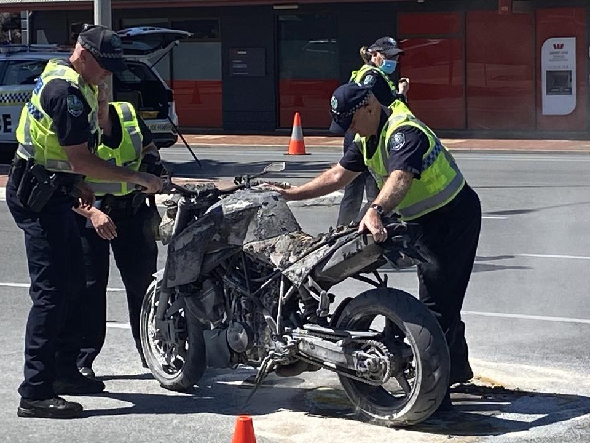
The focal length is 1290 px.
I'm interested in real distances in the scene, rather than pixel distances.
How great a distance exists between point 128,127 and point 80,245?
2.96 feet

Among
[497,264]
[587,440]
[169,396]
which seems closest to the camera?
[587,440]

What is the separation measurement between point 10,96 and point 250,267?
1455 centimetres

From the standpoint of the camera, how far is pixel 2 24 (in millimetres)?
33155

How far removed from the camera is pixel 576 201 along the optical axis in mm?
15739

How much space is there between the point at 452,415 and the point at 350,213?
3475 mm

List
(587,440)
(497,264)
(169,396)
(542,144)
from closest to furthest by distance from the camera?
(587,440) < (169,396) < (497,264) < (542,144)

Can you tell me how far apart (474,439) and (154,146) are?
2.81 metres

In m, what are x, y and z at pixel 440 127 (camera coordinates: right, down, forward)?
(3.16, -2.03, 27.99)

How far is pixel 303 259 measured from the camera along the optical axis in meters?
6.27

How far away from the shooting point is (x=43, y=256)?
21.8 feet

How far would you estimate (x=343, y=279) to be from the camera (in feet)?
20.2

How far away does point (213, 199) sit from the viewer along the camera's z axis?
6.69 m

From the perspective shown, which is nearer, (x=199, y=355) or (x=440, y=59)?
(x=199, y=355)

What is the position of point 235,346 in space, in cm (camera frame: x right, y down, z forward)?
(-30, 63, 660)

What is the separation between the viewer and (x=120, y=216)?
7.38 metres

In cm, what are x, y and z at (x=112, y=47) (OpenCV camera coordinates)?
(-92, -88, 658)

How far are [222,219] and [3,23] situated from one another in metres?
28.1

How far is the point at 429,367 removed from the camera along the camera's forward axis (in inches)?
236

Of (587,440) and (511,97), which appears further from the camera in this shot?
(511,97)

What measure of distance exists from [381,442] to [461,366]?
105 centimetres

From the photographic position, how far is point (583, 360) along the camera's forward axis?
299 inches

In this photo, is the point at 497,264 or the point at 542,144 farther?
the point at 542,144
